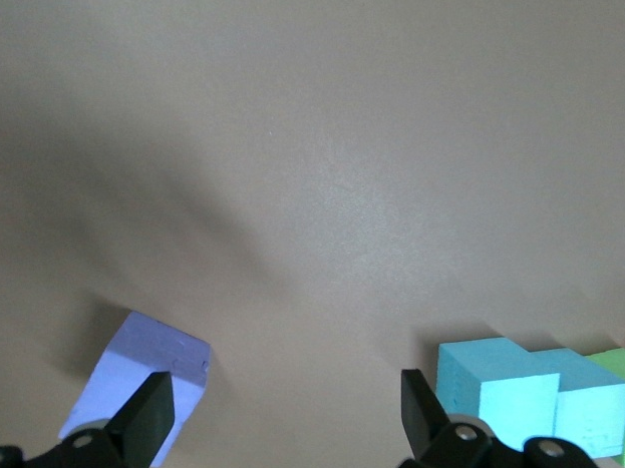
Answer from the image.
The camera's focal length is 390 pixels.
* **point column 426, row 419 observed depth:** 0.114 m
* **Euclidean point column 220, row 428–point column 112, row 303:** 0.123 m
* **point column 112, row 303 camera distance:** 0.260 m
